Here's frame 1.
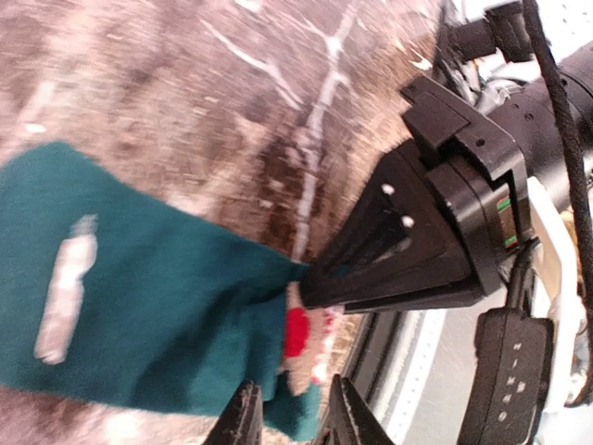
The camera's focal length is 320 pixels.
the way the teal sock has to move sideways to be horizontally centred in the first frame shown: right.
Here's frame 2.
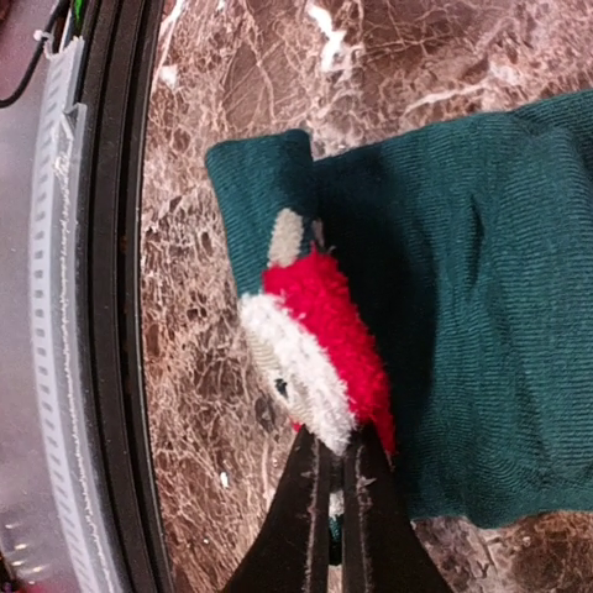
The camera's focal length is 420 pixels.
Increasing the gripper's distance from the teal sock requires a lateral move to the left.
